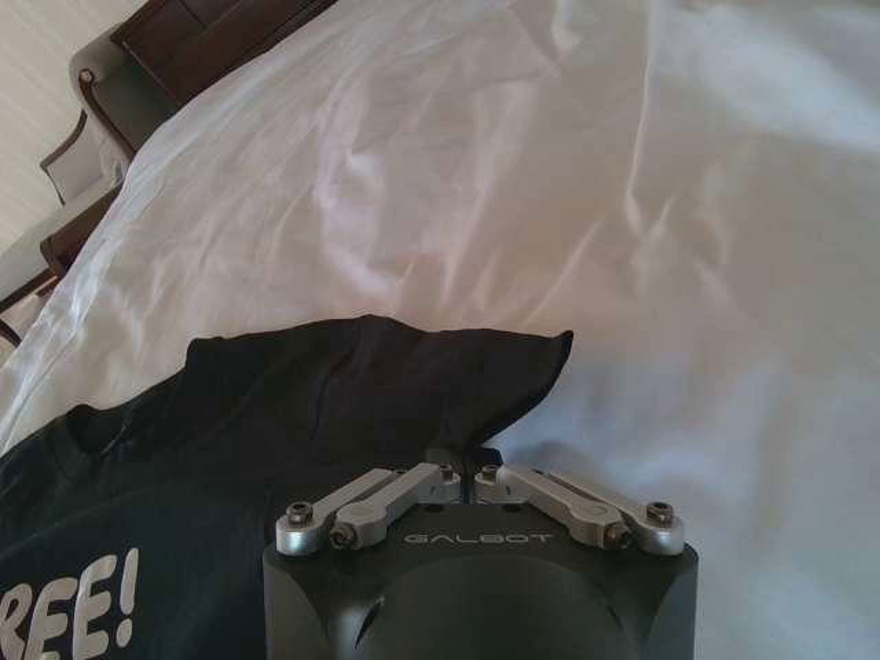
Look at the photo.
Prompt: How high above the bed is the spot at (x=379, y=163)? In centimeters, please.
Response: The spot at (x=379, y=163) is 0.0 cm above the bed.

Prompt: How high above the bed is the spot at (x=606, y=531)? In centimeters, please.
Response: Measured up from the bed, the spot at (x=606, y=531) is at 7.0 cm.

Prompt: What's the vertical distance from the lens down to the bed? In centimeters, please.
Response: The camera is 19.1 cm above the bed.

